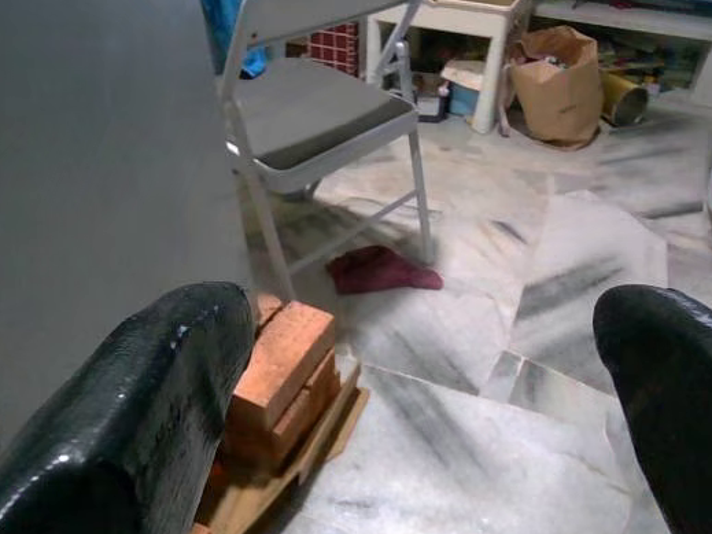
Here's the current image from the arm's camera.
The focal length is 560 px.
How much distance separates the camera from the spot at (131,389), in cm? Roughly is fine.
approximately 6 cm
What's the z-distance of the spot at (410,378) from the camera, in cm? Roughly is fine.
approximately 104 cm
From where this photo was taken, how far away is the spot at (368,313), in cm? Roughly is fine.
approximately 117 cm
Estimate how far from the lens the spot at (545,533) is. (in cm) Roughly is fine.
approximately 82 cm
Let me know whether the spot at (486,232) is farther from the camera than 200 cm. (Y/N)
N
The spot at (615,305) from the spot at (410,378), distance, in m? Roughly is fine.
approximately 0.96 m
